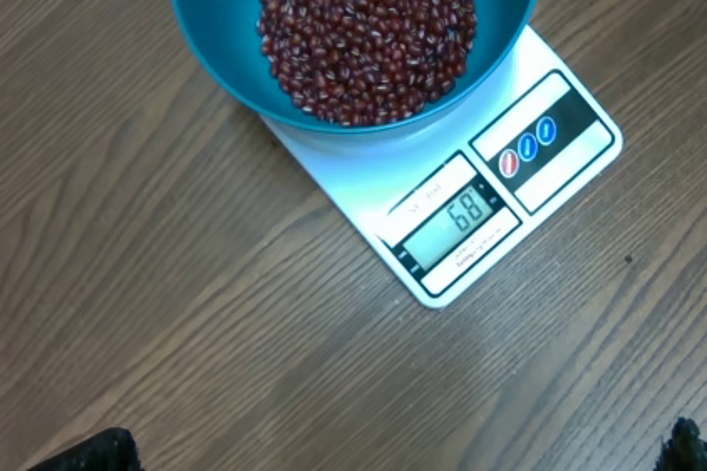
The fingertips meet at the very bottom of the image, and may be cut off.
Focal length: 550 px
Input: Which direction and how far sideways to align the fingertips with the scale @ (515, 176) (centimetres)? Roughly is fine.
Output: About 6 centimetres to the right.
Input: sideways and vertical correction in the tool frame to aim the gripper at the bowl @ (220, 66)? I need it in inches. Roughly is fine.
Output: Shift 3 inches to the left and 2 inches up.
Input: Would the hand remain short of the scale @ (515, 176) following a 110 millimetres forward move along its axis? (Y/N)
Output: Y
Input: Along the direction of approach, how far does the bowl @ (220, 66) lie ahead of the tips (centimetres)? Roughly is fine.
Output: 20 centimetres.
